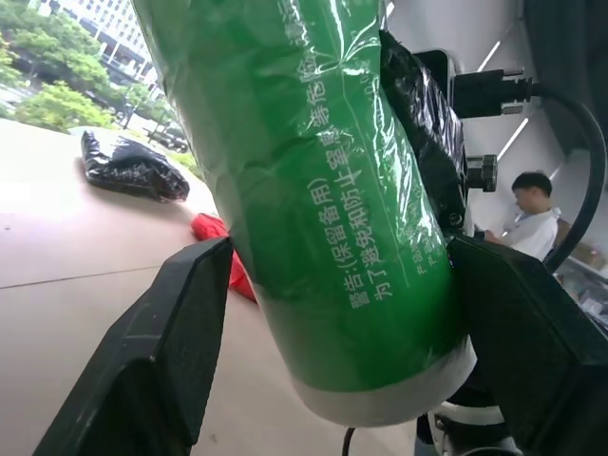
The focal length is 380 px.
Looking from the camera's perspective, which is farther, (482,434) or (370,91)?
(482,434)

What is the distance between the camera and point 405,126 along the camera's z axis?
90 mm

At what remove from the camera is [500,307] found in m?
0.07

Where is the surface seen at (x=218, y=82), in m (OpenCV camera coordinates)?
(-0.016, -0.028, 0.071)

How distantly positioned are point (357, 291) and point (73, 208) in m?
0.51

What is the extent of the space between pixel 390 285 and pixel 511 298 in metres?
0.02

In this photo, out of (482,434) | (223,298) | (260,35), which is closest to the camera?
(260,35)

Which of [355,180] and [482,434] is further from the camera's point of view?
[482,434]

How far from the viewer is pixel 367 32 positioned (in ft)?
0.24

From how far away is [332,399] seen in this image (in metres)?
0.09

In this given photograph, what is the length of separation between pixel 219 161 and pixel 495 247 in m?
0.06

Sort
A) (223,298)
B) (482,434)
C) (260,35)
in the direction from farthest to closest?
(482,434) → (223,298) → (260,35)

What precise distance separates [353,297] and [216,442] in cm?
26.8

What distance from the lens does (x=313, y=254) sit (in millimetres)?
76

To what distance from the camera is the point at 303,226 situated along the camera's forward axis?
0.244ft

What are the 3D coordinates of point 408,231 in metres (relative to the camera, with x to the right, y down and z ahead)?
(0.021, 0.000, 0.077)

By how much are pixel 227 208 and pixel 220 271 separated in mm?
17

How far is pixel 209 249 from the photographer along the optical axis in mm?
87

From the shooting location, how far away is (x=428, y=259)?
81 millimetres

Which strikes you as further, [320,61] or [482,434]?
[482,434]

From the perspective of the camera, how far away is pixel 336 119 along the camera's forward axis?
0.07 meters

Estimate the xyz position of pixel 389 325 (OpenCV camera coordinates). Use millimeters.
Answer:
(18, 20, 79)
